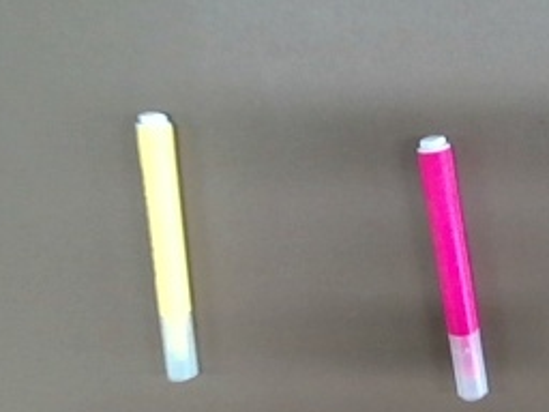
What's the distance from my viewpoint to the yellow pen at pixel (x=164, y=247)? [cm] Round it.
~41 centimeters
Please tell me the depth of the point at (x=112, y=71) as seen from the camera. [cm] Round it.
~41 centimeters
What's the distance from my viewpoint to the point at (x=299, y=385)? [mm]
~426 millimeters
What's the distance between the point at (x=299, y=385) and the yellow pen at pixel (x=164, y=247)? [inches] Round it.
~4 inches
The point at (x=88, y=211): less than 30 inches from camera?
yes
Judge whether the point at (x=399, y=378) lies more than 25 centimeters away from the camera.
yes
